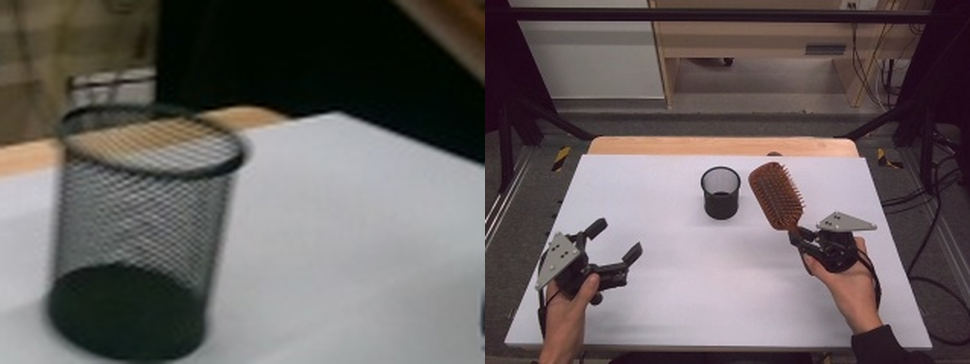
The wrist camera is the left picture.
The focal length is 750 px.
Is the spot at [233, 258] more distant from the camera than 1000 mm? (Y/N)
N
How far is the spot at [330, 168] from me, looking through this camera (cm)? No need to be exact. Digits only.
63
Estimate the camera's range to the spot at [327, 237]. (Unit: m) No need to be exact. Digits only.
0.51
